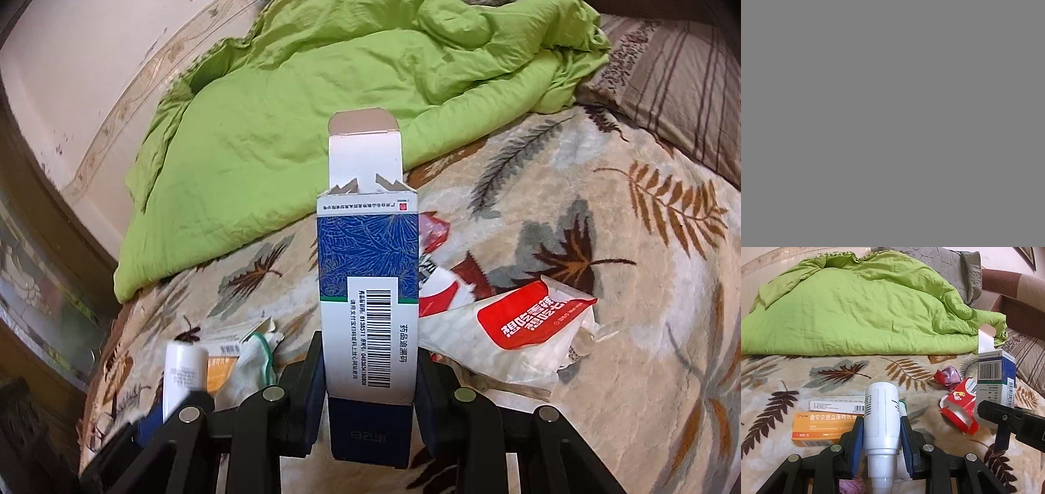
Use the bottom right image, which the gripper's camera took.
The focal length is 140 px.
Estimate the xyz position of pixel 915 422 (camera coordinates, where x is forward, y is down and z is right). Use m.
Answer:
(0.215, 0.082, 0.035)

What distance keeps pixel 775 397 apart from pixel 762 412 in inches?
1.85

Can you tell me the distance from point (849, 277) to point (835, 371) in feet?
1.498

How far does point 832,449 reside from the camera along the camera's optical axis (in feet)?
0.228

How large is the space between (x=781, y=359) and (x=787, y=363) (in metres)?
0.042

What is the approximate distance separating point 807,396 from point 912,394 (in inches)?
7.98

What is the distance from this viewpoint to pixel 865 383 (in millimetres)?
290

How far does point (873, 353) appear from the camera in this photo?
0.405m

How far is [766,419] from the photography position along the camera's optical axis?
0.163 meters

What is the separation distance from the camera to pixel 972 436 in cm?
19.5

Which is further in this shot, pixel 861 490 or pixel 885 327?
pixel 885 327

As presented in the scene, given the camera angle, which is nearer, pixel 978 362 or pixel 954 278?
pixel 978 362

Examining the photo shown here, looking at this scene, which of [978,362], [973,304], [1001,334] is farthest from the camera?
[973,304]

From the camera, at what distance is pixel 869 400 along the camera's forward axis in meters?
0.111

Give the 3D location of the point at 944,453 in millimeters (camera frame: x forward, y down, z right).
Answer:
(69, 47, 30)

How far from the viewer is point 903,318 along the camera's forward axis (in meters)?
0.494

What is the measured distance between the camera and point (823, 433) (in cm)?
15.3

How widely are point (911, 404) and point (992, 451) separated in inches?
6.74

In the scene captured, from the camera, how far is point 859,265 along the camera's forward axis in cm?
58.4

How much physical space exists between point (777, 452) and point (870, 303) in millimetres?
488

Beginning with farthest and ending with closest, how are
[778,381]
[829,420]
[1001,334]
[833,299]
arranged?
[1001,334]
[833,299]
[778,381]
[829,420]

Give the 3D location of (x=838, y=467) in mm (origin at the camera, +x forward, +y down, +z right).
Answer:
(60, 51, -28)
